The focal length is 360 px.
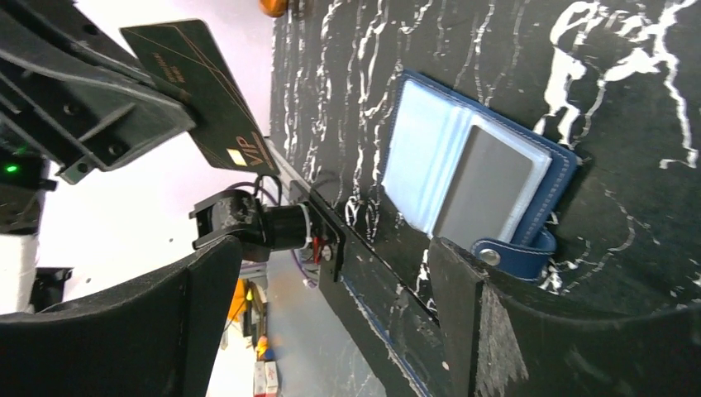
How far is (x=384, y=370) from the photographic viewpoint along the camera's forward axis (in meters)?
0.354

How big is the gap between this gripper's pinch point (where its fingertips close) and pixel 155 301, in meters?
0.076

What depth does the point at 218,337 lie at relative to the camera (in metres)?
0.124

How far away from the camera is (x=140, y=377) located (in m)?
0.077

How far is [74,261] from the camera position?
0.686 meters

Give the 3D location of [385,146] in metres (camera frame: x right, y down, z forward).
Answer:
(0.031, -0.050, 0.325)

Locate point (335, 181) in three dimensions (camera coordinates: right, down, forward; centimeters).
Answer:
(-1.9, -2.5, 43.4)

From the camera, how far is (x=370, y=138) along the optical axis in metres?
0.350

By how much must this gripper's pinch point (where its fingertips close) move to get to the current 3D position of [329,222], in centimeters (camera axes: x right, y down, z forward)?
(-2.0, 0.7, 30.4)

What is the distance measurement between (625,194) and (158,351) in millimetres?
183

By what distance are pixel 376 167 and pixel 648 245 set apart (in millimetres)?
226

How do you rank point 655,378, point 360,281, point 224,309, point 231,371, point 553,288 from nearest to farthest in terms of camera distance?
1. point 655,378
2. point 224,309
3. point 553,288
4. point 360,281
5. point 231,371

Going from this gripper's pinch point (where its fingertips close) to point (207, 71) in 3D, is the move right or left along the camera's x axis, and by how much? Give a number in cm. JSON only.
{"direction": "left", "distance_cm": 5.5}

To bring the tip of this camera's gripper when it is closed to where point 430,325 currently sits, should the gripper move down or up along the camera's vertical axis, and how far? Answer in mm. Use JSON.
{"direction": "down", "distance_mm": 82}

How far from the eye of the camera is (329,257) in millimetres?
448

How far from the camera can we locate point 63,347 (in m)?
0.057

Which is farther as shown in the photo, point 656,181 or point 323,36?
point 323,36

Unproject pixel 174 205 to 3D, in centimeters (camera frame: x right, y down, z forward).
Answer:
(-35.7, 0.7, 72.2)

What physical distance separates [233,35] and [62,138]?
0.501m

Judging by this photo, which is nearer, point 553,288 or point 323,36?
point 553,288

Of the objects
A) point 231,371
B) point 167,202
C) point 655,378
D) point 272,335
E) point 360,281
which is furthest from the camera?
point 231,371

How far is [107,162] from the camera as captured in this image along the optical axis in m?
0.211

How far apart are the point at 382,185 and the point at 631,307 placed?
212mm

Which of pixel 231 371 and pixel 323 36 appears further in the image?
pixel 231 371

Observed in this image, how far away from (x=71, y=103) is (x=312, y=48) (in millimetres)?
329

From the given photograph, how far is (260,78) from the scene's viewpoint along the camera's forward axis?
2.261ft
